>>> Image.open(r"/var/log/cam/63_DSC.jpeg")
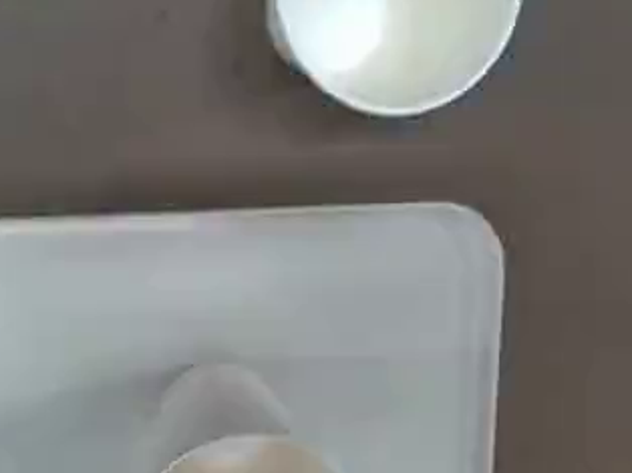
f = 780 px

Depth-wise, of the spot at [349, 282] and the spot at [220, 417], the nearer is the spot at [220, 417].
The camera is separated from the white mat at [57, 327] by 13 inches.
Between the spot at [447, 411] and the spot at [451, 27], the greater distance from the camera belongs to the spot at [447, 411].
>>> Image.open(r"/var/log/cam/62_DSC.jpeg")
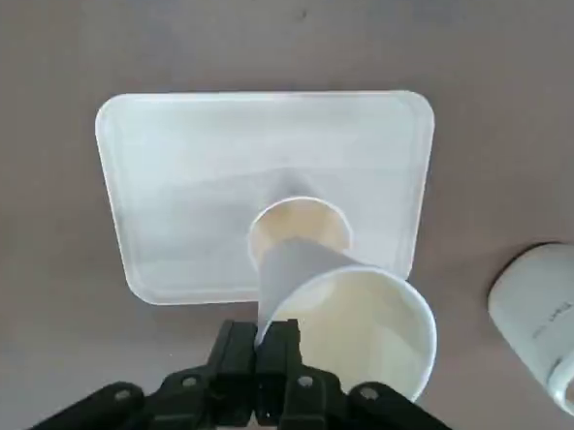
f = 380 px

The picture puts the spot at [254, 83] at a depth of 13 inches.
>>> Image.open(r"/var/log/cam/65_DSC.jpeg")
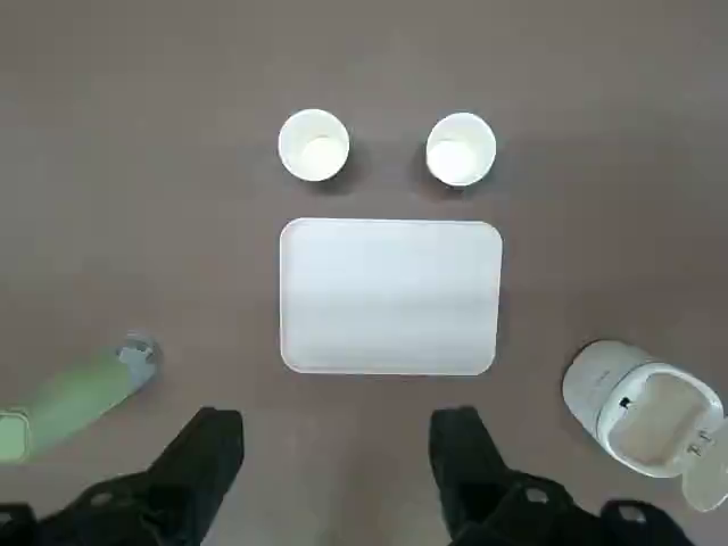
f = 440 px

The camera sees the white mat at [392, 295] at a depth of 24 inches.
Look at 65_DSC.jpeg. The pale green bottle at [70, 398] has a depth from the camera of 19 inches.
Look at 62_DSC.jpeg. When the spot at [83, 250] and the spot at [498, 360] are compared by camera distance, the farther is the spot at [498, 360].
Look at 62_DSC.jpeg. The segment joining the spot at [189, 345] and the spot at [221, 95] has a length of 11 inches.
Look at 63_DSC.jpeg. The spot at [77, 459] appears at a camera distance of 14 inches.
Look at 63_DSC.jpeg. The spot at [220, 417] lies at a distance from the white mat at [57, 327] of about 4 inches.
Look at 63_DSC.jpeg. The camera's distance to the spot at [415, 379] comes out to 15 inches.
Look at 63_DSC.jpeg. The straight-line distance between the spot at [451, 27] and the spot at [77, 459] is 10 inches.
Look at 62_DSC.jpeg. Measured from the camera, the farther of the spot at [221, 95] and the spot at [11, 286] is the spot at [11, 286].
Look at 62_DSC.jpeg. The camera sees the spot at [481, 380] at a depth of 20 inches.
